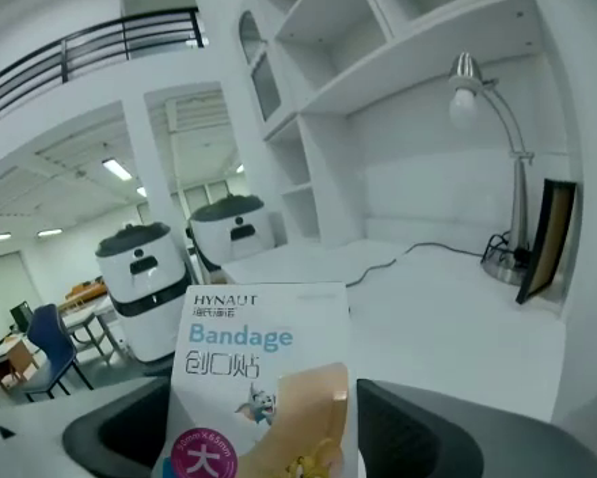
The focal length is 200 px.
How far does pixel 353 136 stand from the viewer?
0.794 m

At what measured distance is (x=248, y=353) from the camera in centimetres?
7.0

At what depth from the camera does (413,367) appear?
0.222 m

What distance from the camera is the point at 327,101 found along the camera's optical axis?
624 millimetres

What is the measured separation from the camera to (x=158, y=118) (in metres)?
2.121

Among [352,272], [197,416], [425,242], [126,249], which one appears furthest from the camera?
[126,249]

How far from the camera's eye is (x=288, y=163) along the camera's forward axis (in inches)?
37.65

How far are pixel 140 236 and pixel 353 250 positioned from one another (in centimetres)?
112.1

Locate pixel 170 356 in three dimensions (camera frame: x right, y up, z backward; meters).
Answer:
(-0.811, -0.739, -0.992)

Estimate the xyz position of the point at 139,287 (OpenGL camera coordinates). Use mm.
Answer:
(-916, -249, -928)

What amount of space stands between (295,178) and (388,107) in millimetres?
491

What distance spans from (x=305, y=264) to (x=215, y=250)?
29.92 inches

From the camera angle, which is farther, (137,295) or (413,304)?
(137,295)

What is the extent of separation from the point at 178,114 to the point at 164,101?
19.50 inches

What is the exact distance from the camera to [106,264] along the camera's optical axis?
2.782 feet

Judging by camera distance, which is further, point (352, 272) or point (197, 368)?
point (352, 272)

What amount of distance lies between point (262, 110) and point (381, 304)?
2.862ft

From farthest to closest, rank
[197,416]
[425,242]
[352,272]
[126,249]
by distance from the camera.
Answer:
[126,249] → [425,242] → [352,272] → [197,416]

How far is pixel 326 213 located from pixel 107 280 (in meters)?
1.250

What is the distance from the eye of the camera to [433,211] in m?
0.623

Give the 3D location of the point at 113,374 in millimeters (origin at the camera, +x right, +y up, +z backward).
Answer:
(-1598, -1133, -1059)

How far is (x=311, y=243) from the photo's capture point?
0.934 m

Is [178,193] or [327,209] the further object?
[178,193]
